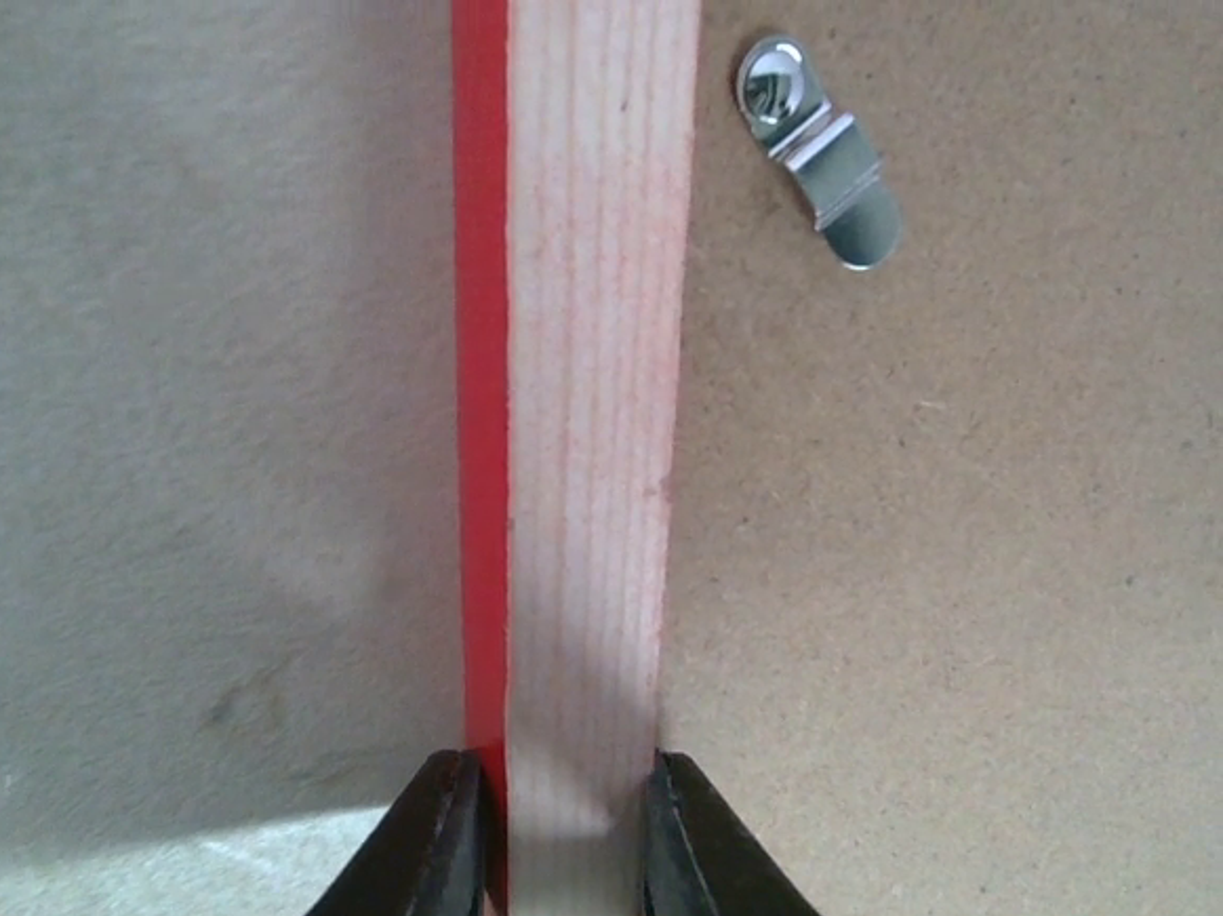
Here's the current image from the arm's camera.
How far away does the small metal clip @ (817, 142) sit from the point where this was shot in m?
0.080 meters
Figure out the length of the small metal clip @ (817, 142). In m, please.
0.026 meters
